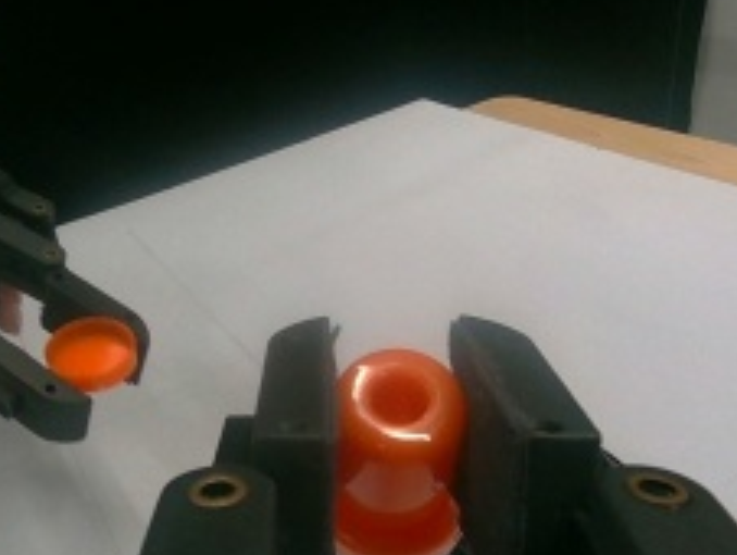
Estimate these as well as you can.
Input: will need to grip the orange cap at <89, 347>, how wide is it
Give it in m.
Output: About 0.026 m.
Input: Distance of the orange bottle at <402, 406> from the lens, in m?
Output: Close to 0.094 m.
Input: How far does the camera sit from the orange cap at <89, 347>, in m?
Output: Depth: 0.214 m.
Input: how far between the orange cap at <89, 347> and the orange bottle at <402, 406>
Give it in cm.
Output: 14.5 cm or so.
